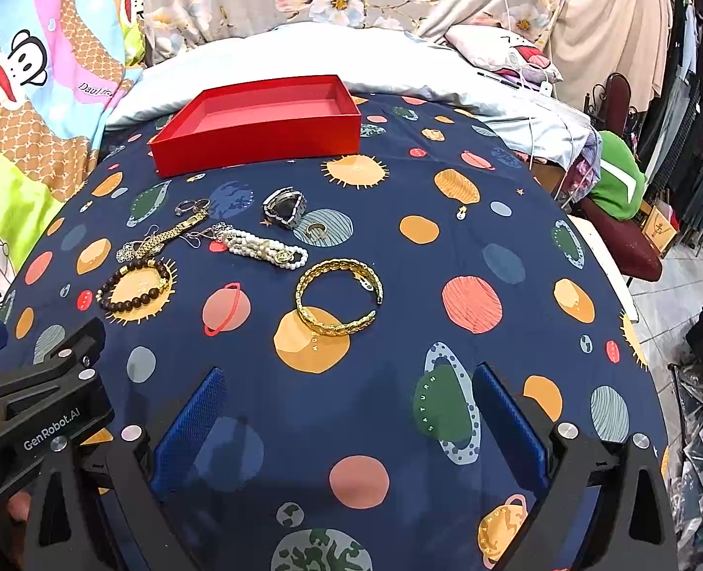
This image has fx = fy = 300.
The spot at x=154, y=140 is it farther from camera than the spot at x=236, y=53? (yes/no)
no
From the camera's point of view, is the spot at x=432, y=263 more than 50 cm away? (yes/no)
no
Of the spot at x=376, y=139 and the spot at x=155, y=207, which lies nearer to the camera?
spot at x=155, y=207
How far does the camera sit from the spot at x=145, y=283 (centimeters)? Leave out the unit.
20.5
I need the actual distance from the spot at x=155, y=207 to the spot at x=145, y=283, not the on-screen one. Answer in centimeters. Leave out the unit.
11.1
distance from camera to the spot at x=394, y=238 (centimeters)? Leave out the unit.
24.5
For the log: distance between the spot at x=154, y=140 and the spot at x=236, y=53 (centimeters)? Leave out the unit.
75.4
